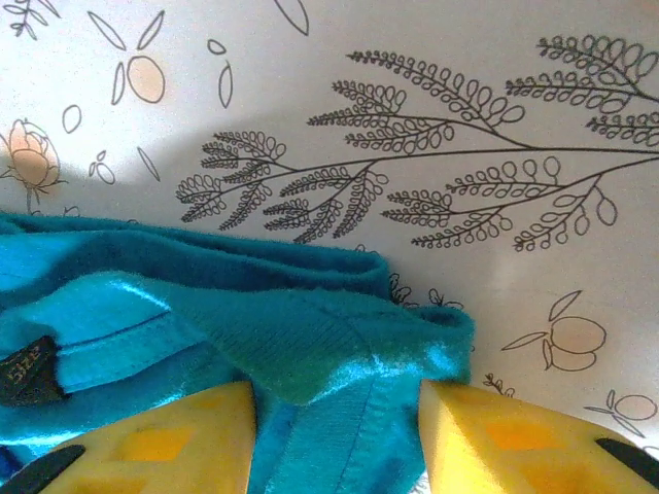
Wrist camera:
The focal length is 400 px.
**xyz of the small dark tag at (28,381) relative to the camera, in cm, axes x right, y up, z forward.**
[-7.5, -3.3, 9.8]

